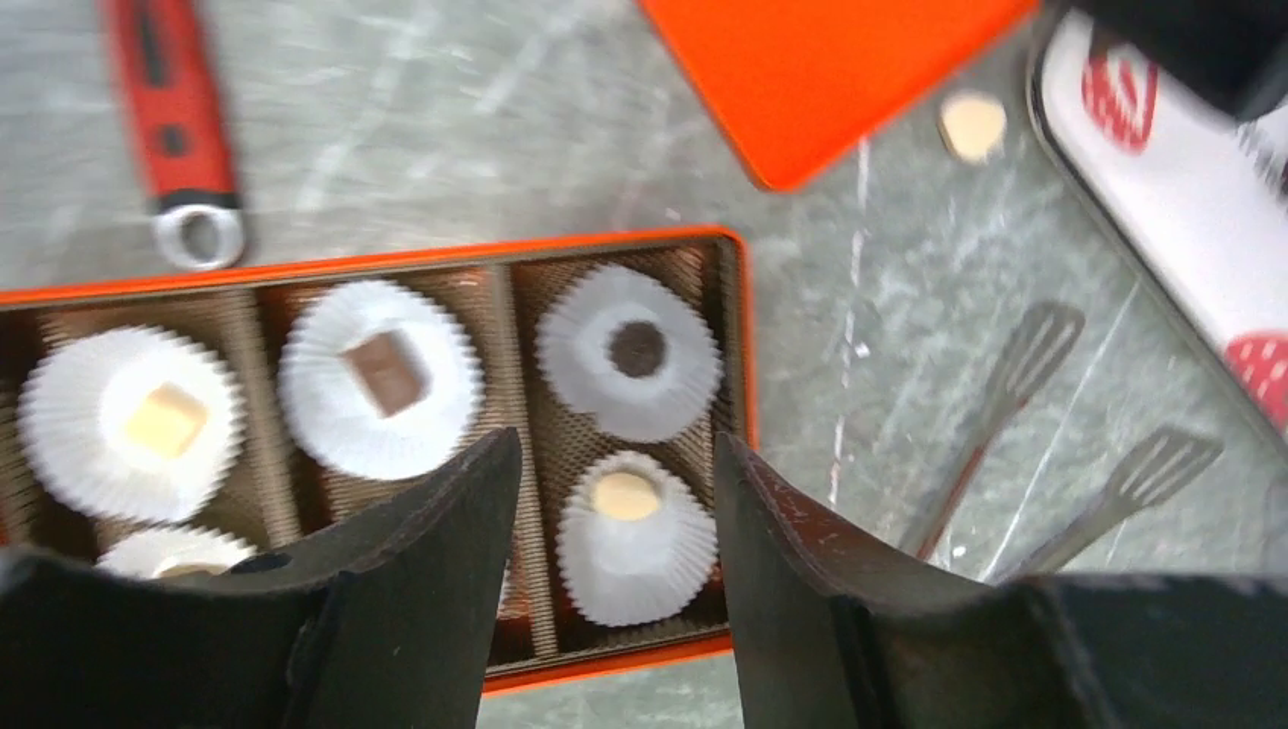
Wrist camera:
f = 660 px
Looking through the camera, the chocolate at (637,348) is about 329 millimetres away.
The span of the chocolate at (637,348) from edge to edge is 28 millimetres.
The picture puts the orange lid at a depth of 326 millimetres.
